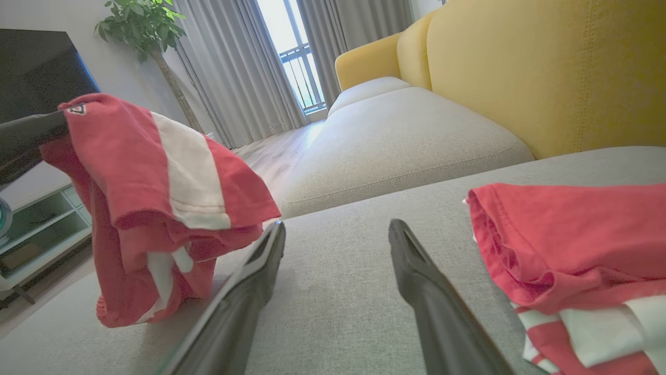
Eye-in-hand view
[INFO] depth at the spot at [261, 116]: 12.2 feet
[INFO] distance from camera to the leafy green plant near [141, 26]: 8.4 feet
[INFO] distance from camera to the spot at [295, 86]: 11.9 feet
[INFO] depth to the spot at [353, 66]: 8.2 feet
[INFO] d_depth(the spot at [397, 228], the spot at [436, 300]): 0.1 feet
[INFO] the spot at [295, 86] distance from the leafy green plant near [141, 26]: 6.0 feet
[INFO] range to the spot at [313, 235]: 1.1 feet
